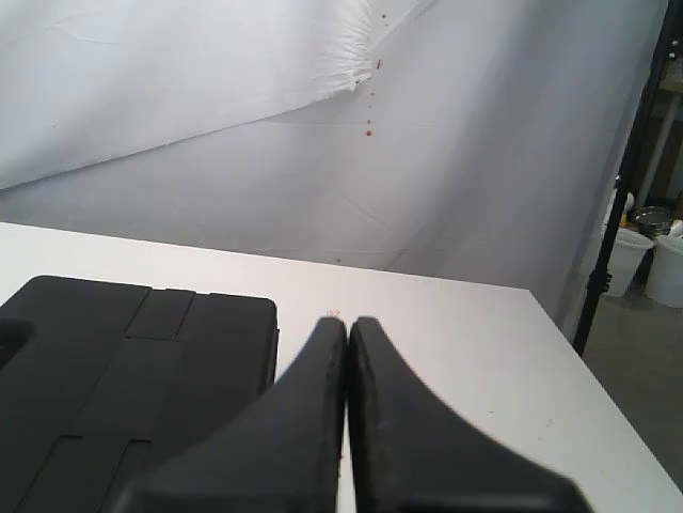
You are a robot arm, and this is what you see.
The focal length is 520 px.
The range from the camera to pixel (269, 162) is ninety-six centimetres.
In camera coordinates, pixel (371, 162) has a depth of ninety-seven centimetres.
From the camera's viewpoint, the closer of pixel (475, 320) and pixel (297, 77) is pixel (475, 320).
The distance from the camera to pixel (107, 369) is thirty-seven centimetres.
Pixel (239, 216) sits one hundred centimetres from the camera.
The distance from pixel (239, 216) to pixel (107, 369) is sixty-four centimetres.
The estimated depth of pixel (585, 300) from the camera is one hundred three centimetres.
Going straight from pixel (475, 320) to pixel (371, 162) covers forty-two centimetres.
